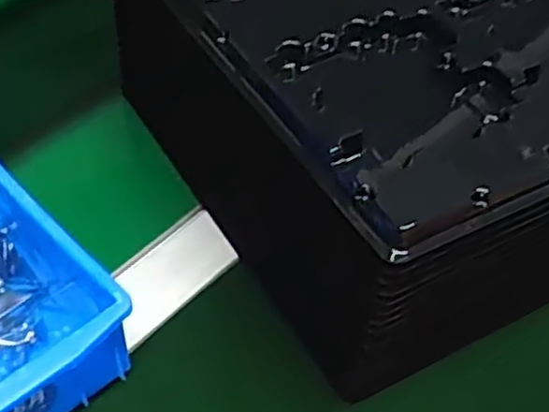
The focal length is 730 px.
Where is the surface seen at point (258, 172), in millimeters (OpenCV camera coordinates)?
(-9, -16, 373)

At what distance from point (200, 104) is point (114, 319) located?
13.7 cm

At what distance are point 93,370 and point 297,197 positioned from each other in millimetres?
131

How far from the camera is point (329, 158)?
31.3 centimetres

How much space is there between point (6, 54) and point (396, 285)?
406 mm

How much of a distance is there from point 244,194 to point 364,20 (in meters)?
0.11

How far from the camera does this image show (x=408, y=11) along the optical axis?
37.7 centimetres

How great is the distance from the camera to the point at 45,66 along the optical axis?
57.0 centimetres

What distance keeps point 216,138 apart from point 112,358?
0.14 metres

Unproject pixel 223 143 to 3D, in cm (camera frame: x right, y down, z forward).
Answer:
(-2.9, -3.4, 40.2)

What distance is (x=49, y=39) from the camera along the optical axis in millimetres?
584

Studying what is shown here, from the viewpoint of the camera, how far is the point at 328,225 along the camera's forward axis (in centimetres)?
31.9

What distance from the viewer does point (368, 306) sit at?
0.31 metres

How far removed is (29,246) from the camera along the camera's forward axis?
41.7 centimetres

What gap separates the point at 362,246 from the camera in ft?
0.97

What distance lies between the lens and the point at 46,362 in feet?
1.01

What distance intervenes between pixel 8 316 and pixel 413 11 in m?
0.27

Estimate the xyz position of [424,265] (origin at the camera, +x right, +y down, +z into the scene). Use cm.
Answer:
(6.3, 2.6, 31.1)
